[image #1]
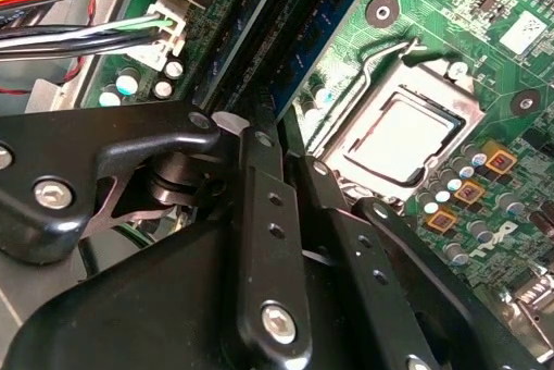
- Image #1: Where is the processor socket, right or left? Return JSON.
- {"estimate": "right"}
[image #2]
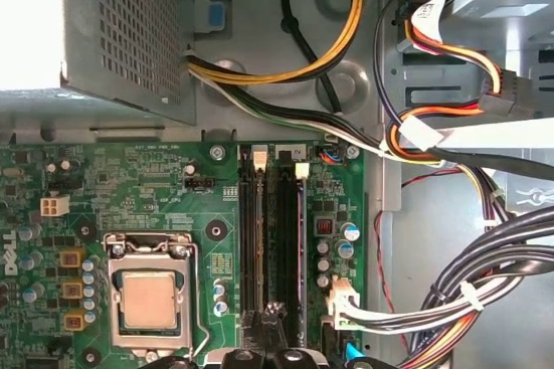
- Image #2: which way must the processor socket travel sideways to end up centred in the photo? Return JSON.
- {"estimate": "right"}
